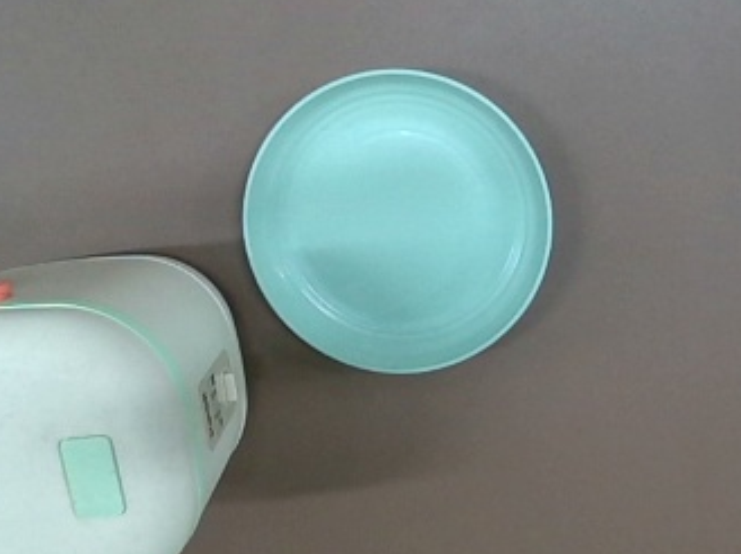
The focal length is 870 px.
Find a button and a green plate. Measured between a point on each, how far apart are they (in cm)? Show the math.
Button: at (91, 462), depth ≈ 42.7 cm
Green plate: at (395, 203), depth ≈ 57.7 cm
Offset across the image ≈ 19.7 cm
Depth offset = 57.7 - 42.7 = 15.0 cm
Straight-line distance = √(offset across the image² + depth offset²) = √(19.7² + 15.0²) = 24.8 cm
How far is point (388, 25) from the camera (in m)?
0.552
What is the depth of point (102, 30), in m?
0.551
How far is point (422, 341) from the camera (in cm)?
59.4
